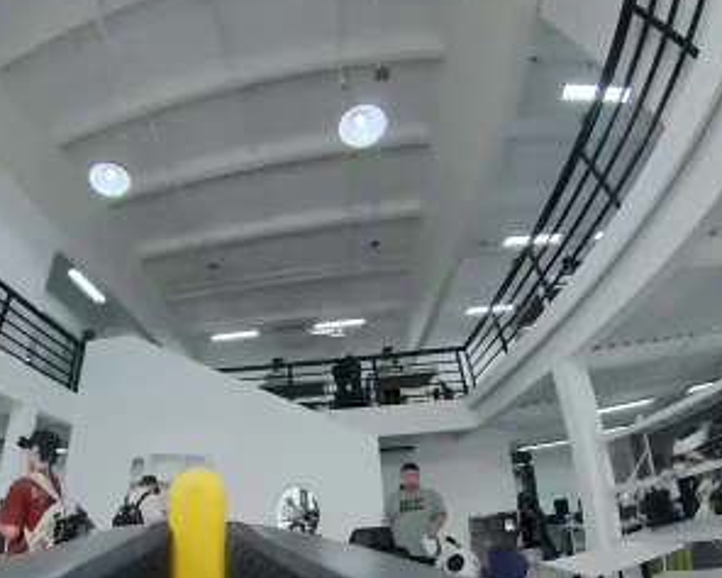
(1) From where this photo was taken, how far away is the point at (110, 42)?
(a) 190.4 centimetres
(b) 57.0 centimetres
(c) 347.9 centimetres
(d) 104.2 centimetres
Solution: c
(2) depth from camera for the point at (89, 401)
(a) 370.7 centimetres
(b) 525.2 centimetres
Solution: a
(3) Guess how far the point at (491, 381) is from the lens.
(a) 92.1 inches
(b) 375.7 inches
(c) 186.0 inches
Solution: c
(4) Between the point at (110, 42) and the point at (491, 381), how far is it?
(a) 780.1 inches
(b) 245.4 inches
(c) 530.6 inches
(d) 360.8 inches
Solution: b
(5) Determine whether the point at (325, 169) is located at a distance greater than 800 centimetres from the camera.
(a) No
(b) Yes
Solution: a
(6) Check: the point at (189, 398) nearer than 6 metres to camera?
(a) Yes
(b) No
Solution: a
